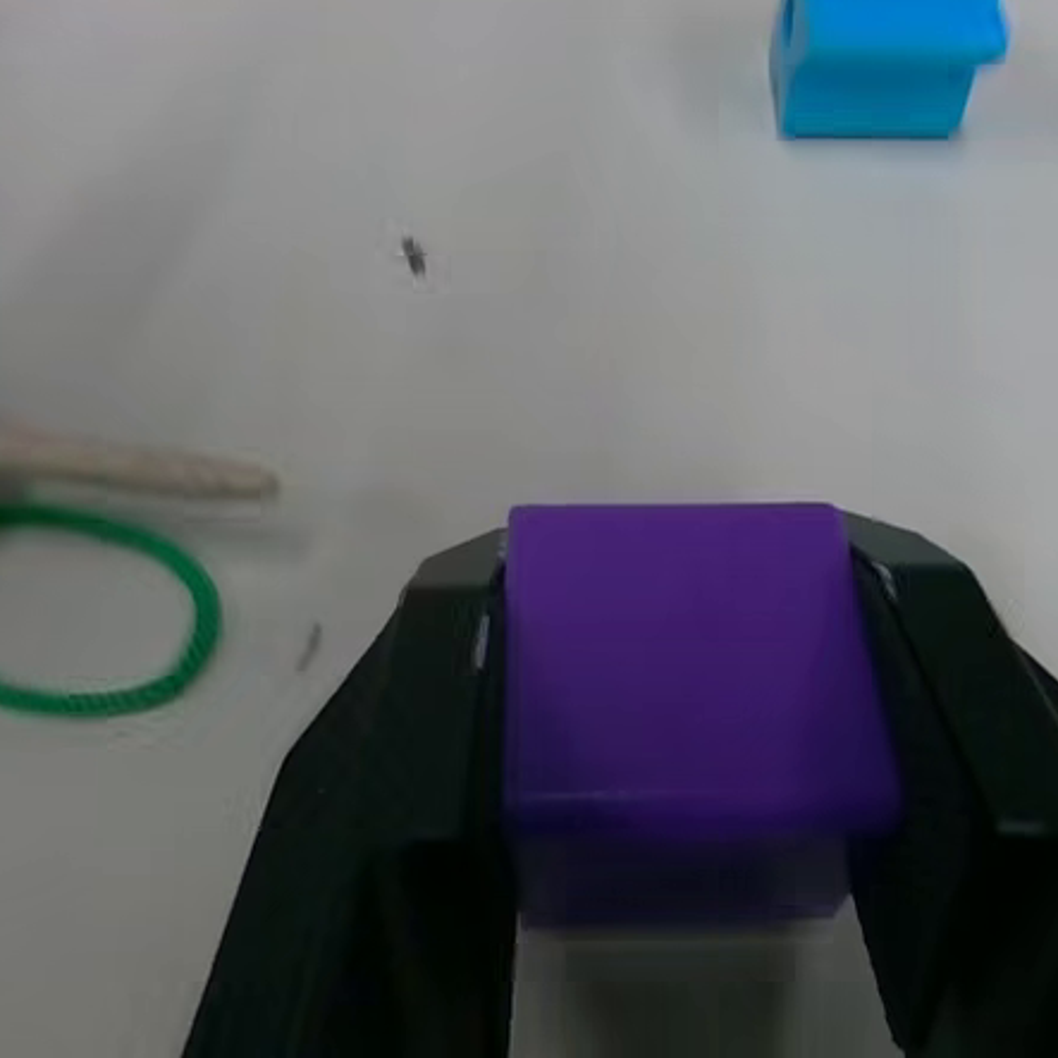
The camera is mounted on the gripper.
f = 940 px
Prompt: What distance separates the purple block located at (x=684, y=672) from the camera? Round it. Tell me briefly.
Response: Roughly 7 centimetres from the viewpoint.

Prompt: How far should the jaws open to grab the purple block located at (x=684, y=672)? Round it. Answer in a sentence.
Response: I'd say 3 centimetres.

